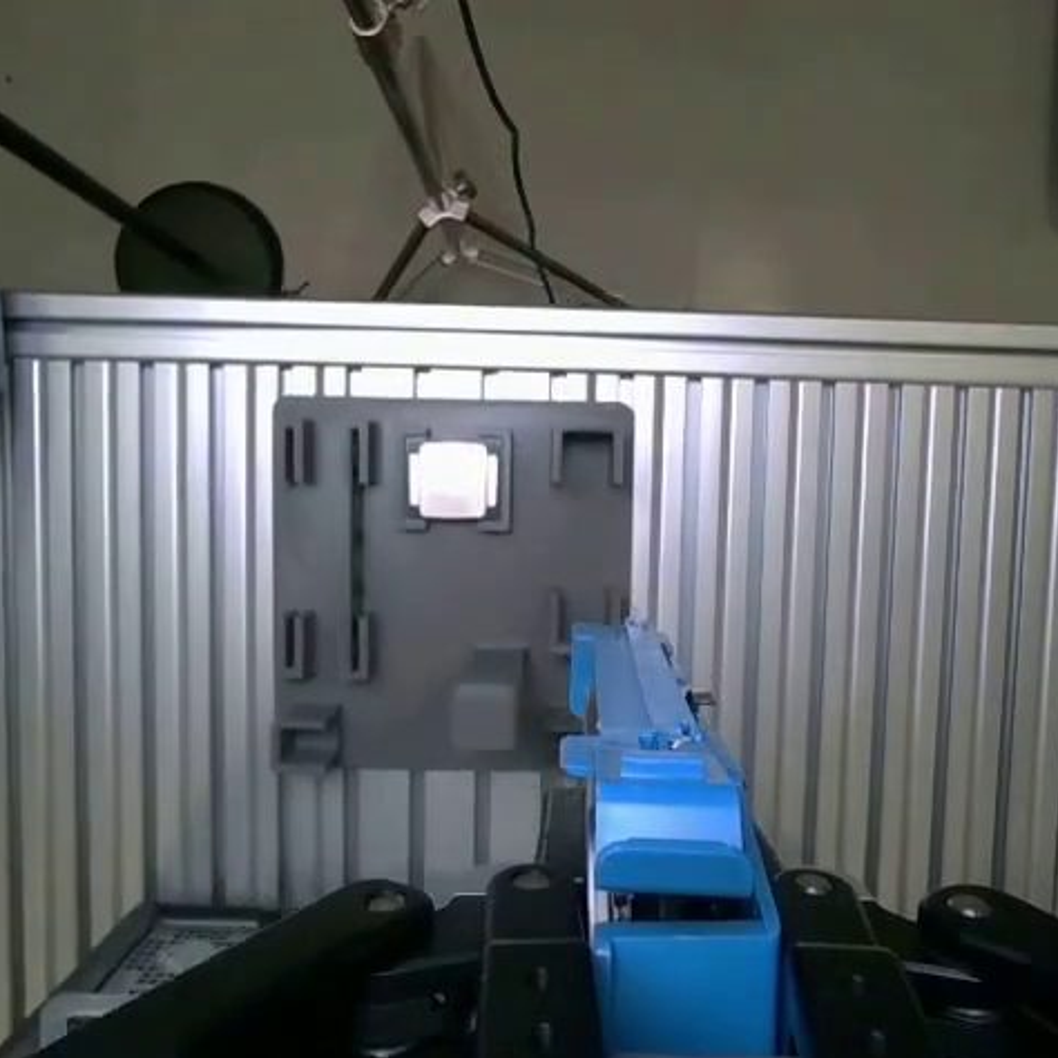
Does a 40 cm opening suffice to grasp the grey fixture plate across its width?
A: Yes
B: No
A: Yes
Based on this photo, what's the distance between the slatted table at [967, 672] and the grey fixture plate at [434, 626]?
A: 32 cm
B: 16 cm
C: 8 cm
A: 32 cm
